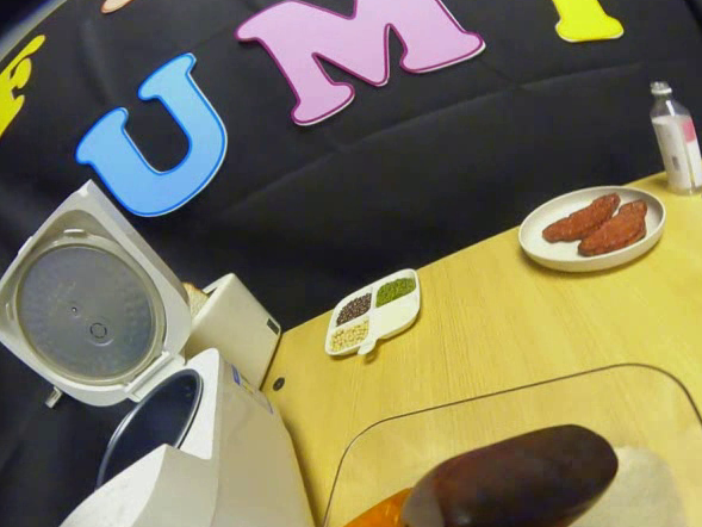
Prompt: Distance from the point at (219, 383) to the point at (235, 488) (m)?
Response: 0.11 m

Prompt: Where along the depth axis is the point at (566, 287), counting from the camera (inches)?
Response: 15 in

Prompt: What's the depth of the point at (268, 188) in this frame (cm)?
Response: 66 cm

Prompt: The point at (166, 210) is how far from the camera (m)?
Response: 0.67 m

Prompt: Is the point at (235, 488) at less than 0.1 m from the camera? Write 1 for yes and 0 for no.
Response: 0

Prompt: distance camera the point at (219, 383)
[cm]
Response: 30 cm

